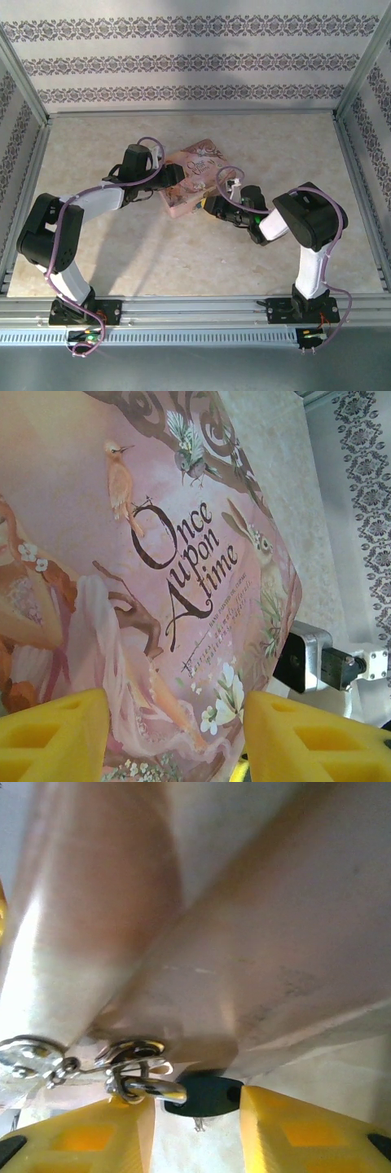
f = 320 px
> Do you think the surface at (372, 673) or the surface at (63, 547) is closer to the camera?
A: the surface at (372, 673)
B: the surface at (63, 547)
B
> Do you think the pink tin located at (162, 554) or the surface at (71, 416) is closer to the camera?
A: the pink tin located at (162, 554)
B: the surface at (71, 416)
B
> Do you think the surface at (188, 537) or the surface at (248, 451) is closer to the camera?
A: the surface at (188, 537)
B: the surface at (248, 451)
A
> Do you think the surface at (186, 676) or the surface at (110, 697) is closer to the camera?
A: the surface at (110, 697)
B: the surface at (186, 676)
A
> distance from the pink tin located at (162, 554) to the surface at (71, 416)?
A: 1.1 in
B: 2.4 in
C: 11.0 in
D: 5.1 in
B
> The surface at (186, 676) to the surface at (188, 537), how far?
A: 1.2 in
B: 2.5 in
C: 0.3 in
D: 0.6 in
B
